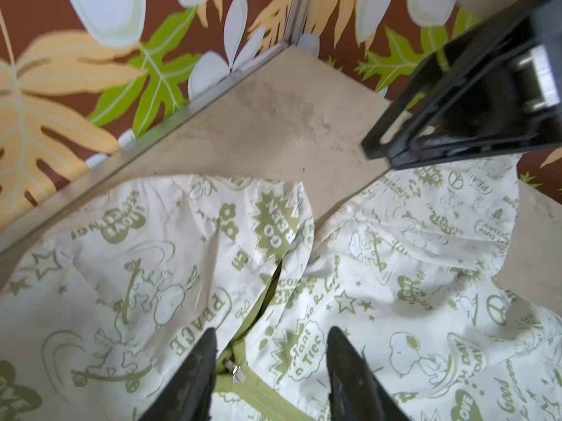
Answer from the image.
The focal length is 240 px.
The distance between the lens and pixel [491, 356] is 23 cm.
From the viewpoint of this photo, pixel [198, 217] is 22 cm away.
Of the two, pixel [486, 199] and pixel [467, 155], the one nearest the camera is pixel [467, 155].
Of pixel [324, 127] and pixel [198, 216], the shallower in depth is pixel [198, 216].
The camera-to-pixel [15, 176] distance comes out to 21 cm.
